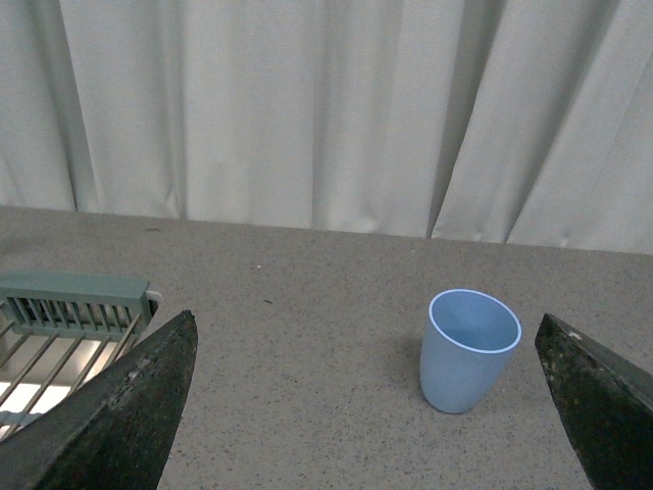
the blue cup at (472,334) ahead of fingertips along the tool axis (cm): 22.8
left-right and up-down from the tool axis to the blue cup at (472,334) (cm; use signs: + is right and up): [+13.6, -20.1]
